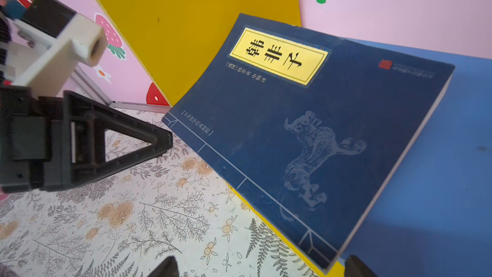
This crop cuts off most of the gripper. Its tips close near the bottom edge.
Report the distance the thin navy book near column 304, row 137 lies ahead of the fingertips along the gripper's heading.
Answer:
Roughly 0.063m ahead of the tips.
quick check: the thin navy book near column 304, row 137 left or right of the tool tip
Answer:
Pretty sure it's right.
